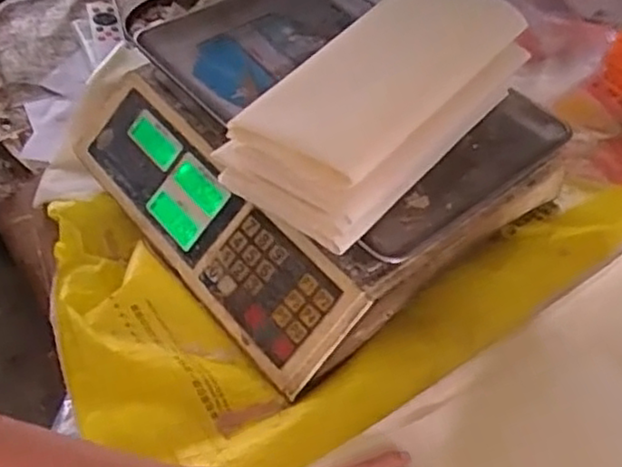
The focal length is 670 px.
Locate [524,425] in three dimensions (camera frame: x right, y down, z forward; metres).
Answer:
(0.151, 0.136, 0.481)

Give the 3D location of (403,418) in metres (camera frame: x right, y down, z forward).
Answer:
(0.065, 0.130, 0.475)

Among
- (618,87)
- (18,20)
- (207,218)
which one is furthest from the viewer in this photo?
(18,20)

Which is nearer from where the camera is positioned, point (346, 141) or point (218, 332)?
point (346, 141)

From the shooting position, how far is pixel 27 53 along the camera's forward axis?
2.754 feet

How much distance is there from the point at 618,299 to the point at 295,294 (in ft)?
0.878

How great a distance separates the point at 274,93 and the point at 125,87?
212 mm

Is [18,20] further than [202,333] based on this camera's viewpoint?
Yes

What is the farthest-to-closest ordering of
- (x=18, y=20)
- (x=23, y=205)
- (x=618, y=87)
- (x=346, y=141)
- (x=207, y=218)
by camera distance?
(x=18, y=20), (x=618, y=87), (x=23, y=205), (x=207, y=218), (x=346, y=141)

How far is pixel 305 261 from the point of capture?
20.00 inches

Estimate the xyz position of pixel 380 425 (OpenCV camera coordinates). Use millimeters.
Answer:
(48, 133, 469)

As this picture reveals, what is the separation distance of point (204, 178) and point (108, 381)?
185 millimetres

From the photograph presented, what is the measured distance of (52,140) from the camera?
72.7cm

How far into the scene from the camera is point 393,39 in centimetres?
51.8

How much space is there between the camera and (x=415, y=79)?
0.488m

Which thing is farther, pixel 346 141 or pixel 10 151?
pixel 10 151

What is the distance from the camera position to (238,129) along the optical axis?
18.69 inches

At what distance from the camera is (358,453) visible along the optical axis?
1.488 ft

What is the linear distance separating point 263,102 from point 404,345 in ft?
0.703

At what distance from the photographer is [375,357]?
0.515 meters

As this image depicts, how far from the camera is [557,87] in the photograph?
75.0cm

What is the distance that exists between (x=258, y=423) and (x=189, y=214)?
18.5 centimetres
